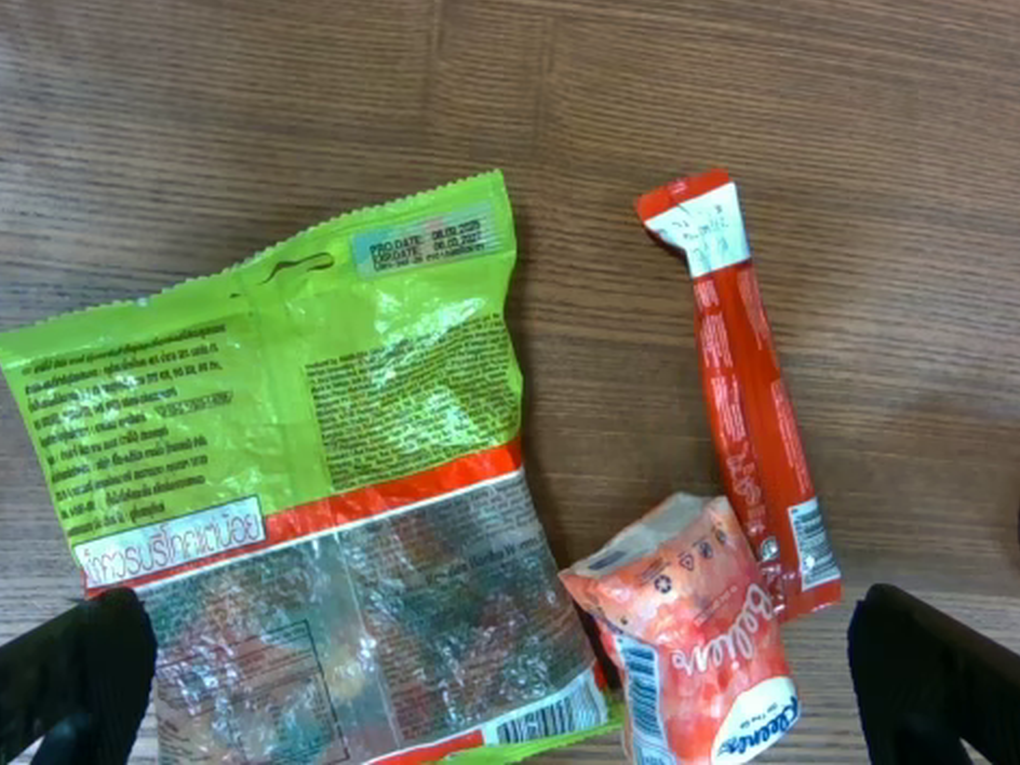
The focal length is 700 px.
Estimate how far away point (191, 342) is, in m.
0.187
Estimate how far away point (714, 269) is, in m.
0.221
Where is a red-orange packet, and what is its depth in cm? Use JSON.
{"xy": [688, 210], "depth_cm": 22.1}
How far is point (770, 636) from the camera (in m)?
0.197
